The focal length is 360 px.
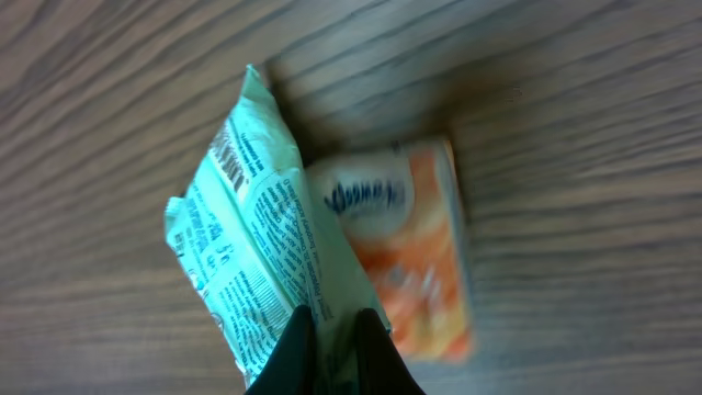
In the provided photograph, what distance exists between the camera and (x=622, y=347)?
0.474ft

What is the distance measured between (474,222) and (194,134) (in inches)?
4.67

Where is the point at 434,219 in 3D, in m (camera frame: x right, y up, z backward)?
(0.032, -0.009, -0.129)

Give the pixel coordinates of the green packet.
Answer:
(247,252)

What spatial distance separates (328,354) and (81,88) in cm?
15.8

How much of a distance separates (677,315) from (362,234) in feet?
0.41

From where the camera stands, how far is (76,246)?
0.19m

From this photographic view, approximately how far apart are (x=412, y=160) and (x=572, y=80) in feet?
0.18

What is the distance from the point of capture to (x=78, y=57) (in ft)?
0.48

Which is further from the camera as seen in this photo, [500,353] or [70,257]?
[70,257]

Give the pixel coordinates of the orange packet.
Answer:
[422,269]

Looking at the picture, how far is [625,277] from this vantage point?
0.13 metres

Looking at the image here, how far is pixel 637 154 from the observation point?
11.7 cm

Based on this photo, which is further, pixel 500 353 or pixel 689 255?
pixel 500 353

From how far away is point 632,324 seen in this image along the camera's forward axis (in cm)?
14.0

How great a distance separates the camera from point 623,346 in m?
0.14

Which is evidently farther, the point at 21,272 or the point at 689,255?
the point at 21,272

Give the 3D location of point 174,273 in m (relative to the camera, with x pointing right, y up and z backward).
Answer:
(-0.087, -0.039, -0.179)

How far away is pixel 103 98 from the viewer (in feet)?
0.49
